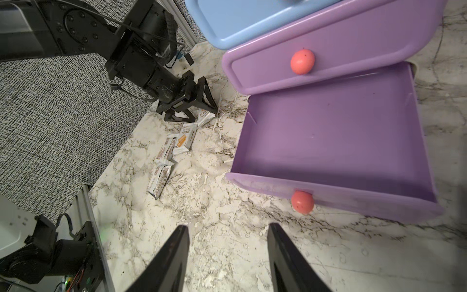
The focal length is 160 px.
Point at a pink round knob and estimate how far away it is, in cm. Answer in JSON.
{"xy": [302, 63], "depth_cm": 16.7}
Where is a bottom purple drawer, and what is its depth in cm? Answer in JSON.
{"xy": [331, 137], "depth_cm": 23.0}
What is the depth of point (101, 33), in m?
0.232
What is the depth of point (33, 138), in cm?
51.1
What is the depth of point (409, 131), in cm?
17.8
